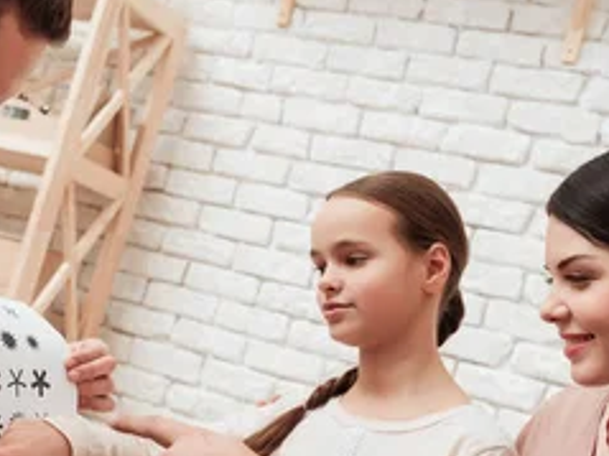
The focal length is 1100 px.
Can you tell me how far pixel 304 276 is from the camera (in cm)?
268

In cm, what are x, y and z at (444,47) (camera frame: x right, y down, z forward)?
(33, -42, 261)

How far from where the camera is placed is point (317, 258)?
1.57 metres

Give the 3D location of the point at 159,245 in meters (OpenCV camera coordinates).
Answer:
(-0.38, 0.05, 2.87)

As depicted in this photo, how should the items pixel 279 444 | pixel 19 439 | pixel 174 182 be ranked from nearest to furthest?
pixel 19 439 < pixel 279 444 < pixel 174 182

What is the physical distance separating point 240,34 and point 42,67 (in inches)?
20.5

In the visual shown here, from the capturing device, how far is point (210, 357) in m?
2.74

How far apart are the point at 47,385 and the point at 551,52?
151cm

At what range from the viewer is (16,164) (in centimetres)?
274

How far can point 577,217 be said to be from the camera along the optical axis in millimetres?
1317

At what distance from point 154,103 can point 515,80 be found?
922 millimetres

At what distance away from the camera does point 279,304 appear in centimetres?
269

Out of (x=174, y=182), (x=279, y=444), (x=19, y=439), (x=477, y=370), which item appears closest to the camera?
(x=19, y=439)

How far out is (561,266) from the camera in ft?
4.34

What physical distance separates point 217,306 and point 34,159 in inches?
22.3

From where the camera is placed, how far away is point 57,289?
2644 millimetres

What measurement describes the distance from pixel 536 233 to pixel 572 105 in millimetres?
296

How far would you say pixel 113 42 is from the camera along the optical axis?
104 inches

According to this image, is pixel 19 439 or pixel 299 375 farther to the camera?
pixel 299 375

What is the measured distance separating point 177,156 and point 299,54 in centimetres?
42

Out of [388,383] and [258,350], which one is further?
[258,350]

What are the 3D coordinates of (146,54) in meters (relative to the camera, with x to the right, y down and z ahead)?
(-0.40, -0.44, 2.85)

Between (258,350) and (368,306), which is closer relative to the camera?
(368,306)
